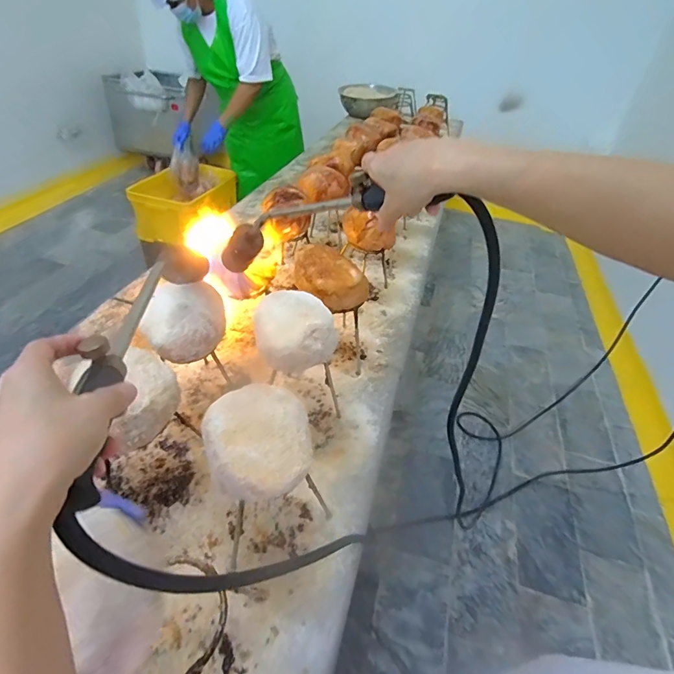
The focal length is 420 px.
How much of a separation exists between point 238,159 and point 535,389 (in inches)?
81.40

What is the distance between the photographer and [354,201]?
0.45 meters

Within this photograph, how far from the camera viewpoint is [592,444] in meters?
1.82

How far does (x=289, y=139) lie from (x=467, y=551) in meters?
2.21

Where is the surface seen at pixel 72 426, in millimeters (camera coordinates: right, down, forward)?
(-135, 46, 214)

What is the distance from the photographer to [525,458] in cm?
172.2

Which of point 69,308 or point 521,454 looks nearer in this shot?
point 521,454

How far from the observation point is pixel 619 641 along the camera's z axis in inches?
45.94

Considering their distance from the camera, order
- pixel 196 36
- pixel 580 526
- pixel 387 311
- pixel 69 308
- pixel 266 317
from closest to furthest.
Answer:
pixel 266 317
pixel 387 311
pixel 580 526
pixel 196 36
pixel 69 308

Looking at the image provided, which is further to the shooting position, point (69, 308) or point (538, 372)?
point (69, 308)

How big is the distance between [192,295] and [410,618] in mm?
1136

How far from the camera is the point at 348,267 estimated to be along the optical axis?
2.592 ft

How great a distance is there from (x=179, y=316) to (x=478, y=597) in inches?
49.78

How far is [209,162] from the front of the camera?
2.52 meters

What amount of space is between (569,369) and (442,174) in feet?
7.08

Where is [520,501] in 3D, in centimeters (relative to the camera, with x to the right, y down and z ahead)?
(69.6, 62.4, 158.1)

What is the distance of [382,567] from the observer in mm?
1328

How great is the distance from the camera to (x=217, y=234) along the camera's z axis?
3.232 ft

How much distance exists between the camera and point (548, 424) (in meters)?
1.88

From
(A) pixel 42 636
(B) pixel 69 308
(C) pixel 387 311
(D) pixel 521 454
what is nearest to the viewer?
(A) pixel 42 636

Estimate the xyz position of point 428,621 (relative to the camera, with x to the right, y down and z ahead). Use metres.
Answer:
(0.266, 0.823, 1.209)

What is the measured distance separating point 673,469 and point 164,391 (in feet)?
7.80

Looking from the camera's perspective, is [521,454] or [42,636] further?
[521,454]
